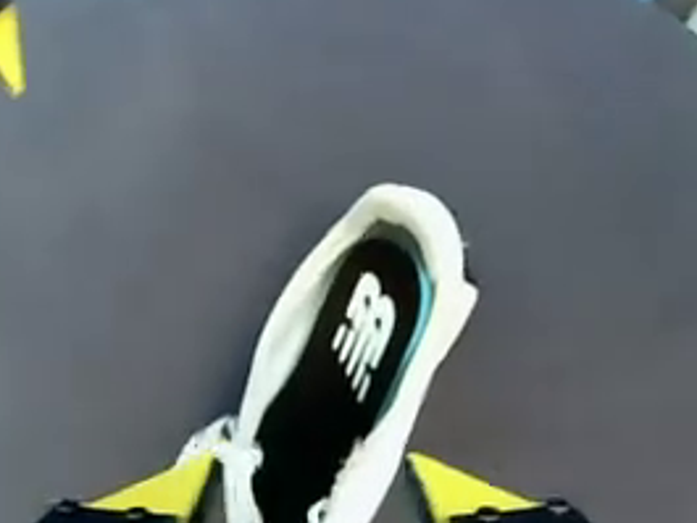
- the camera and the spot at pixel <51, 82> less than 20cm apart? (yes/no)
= No
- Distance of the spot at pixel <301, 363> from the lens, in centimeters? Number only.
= 28.4
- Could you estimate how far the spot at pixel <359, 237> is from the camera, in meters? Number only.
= 0.265
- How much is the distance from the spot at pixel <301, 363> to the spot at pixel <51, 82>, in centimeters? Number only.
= 32.3
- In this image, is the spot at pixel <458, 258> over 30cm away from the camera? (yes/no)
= No
